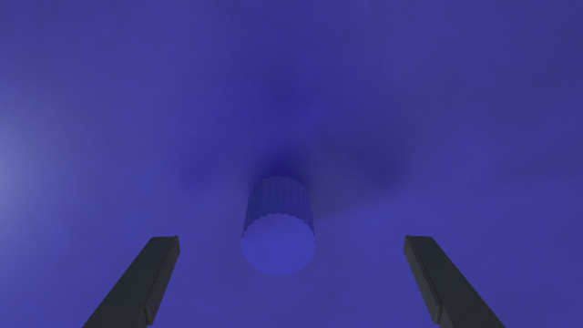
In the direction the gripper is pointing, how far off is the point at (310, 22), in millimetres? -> About 22 mm.
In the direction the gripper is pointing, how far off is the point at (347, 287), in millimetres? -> About 21 mm.
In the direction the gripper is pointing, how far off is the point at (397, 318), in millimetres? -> About 21 mm.
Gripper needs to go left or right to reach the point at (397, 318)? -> Right.
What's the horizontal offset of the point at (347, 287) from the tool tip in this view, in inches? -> 0.9 in to the right.
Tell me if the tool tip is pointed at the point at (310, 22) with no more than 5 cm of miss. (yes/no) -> No.
